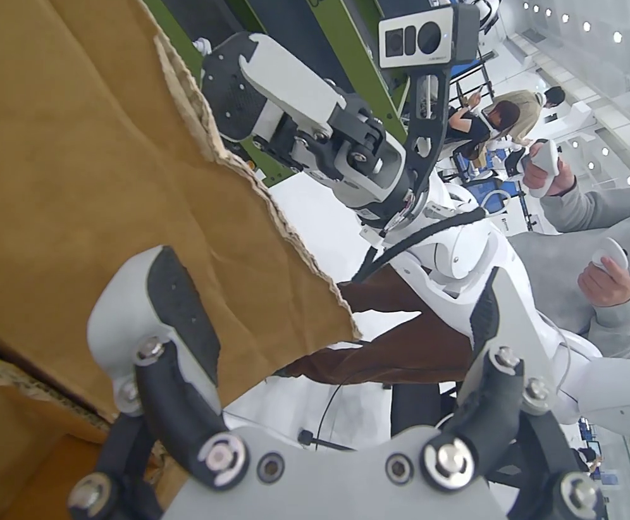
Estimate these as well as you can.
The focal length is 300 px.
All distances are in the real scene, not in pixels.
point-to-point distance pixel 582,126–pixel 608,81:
95 centimeters
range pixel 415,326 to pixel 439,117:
66 centimeters
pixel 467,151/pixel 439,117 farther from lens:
pixel 467,151
